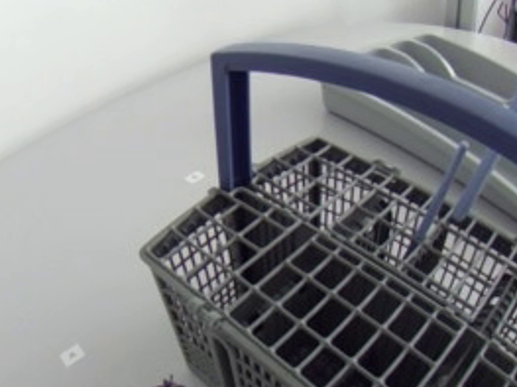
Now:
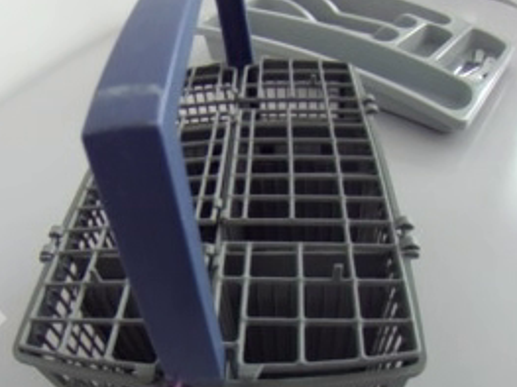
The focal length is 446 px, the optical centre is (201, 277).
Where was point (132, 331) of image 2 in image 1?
out of view
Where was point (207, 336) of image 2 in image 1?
out of view
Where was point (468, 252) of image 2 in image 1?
out of view
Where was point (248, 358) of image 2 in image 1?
out of view
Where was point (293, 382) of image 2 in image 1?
out of view
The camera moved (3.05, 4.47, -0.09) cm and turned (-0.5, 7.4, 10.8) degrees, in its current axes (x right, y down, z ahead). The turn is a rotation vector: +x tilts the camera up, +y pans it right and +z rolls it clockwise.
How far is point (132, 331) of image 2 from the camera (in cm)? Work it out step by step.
In image 1: out of view, so can't triangulate
Depth ≈ 16.7 cm
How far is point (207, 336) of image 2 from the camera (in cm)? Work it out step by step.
In image 1: out of view, so can't triangulate
Depth ≈ 12.2 cm
